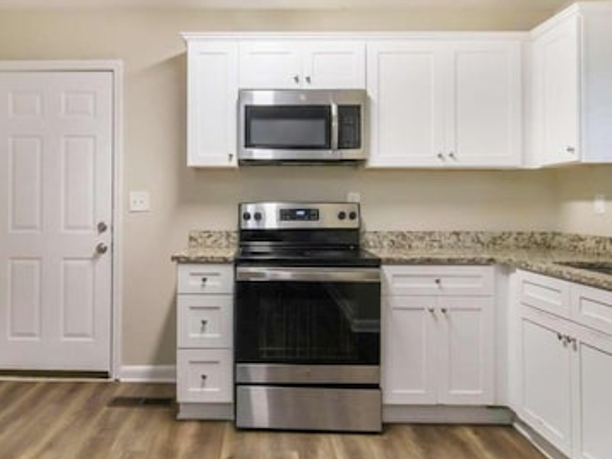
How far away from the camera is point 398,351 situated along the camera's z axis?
282 cm

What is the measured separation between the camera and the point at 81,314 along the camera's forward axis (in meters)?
3.19

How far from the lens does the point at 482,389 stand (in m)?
2.88

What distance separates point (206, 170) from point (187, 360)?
126 centimetres

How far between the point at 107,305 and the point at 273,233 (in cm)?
122

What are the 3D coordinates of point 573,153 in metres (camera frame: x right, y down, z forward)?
(1.39, -0.41, 2.81)

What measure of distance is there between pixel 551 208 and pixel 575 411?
1596mm

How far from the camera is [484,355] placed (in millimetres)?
2875

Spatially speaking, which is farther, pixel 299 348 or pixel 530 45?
pixel 530 45

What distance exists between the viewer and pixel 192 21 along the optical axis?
3.21 meters

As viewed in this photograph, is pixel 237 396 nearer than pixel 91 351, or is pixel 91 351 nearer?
pixel 237 396

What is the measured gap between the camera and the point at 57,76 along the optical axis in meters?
3.12

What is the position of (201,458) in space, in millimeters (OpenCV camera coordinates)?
(-506, 1078, 2342)

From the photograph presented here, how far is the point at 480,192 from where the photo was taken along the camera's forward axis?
3.47m

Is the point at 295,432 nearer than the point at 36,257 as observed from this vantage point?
Yes

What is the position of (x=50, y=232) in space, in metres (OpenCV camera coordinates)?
(-1.74, 0.02, 3.15)

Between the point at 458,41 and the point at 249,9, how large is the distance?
53.2 inches

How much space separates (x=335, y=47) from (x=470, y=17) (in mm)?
1070

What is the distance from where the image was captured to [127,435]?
250 cm

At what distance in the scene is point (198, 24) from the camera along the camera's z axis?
3.22 metres

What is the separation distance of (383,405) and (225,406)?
0.86m
